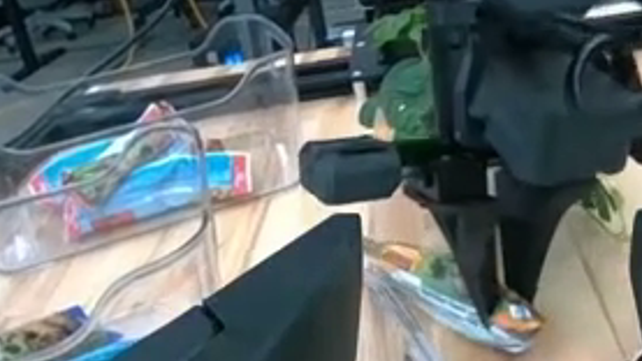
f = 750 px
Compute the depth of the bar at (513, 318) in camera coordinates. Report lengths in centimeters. approx. 36.6 cm
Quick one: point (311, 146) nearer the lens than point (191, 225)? yes
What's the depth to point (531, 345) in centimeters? approx. 36.6 cm
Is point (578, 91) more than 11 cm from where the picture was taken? yes
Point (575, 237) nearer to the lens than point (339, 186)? no
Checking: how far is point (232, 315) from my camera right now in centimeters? approx. 7.6 cm
